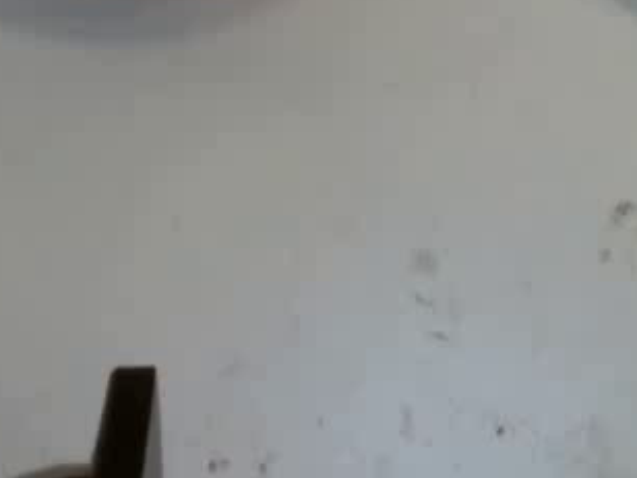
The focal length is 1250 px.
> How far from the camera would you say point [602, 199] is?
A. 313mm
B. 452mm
B.
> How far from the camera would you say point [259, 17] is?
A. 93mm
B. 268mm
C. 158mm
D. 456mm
D.
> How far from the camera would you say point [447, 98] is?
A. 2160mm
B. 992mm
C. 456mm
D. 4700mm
C.
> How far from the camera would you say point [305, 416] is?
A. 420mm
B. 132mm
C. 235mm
A.
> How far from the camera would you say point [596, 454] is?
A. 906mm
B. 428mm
B.
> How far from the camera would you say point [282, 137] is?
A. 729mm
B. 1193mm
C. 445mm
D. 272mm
C.
